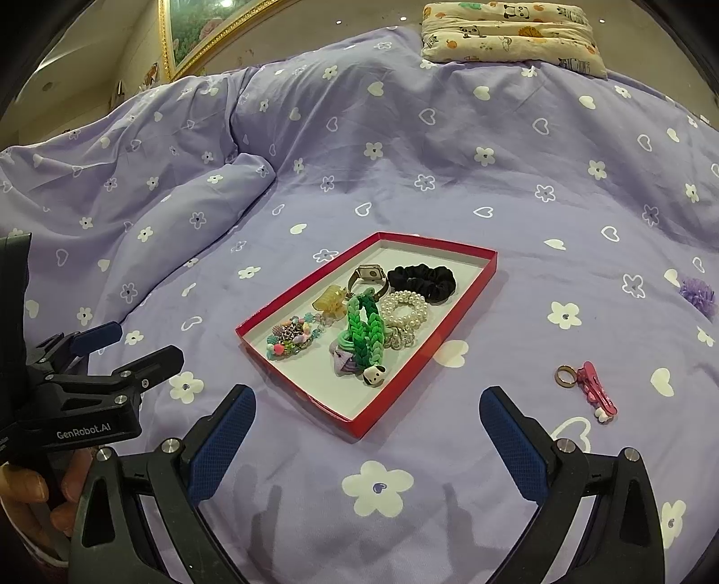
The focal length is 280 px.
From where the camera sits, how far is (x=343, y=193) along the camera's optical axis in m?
0.590

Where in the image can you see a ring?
[566,374]

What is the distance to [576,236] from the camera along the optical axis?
0.339 meters

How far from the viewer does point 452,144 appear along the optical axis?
468 millimetres

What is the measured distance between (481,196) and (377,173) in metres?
0.226

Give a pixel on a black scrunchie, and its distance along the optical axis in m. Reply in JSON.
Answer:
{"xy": [423, 280], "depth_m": 0.332}

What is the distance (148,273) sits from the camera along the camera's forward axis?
0.479m

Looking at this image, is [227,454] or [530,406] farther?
[530,406]

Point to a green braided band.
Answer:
(366, 330)

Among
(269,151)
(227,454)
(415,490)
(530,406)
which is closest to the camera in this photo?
(227,454)

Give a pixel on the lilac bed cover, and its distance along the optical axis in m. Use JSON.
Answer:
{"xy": [404, 147], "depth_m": 0.512}

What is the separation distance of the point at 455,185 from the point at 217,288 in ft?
1.625

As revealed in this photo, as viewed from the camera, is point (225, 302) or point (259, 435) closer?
point (259, 435)

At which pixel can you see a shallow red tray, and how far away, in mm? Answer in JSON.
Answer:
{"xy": [467, 292], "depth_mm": 281}

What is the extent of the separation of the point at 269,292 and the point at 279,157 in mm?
514

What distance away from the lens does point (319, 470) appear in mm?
164

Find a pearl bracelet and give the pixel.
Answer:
[404,309]

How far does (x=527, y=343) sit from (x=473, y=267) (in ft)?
0.500

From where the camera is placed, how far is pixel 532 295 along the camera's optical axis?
0.943ft

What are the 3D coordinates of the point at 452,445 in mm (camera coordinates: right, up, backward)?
(63, -100, -178)

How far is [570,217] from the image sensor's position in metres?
0.369

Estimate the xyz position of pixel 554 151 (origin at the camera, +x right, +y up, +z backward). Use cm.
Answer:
(37.6, 31.2, -38.8)

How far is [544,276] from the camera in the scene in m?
0.304
